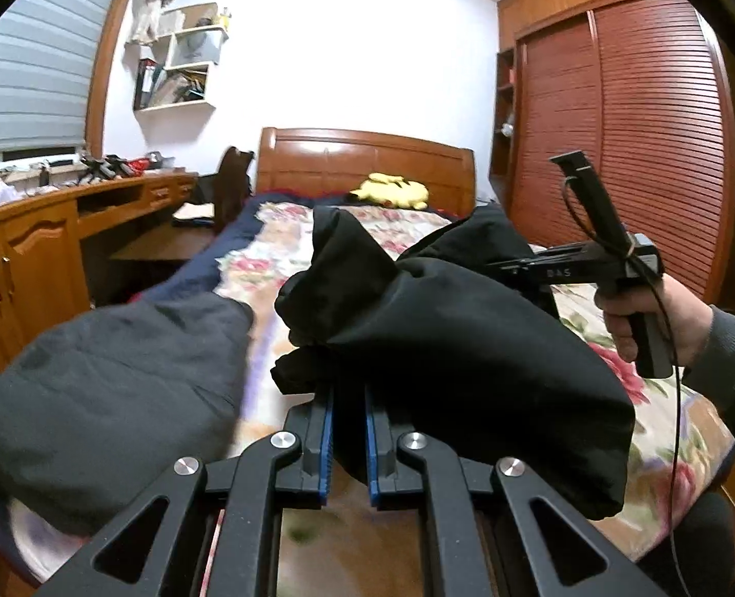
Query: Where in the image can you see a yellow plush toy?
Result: (391,191)
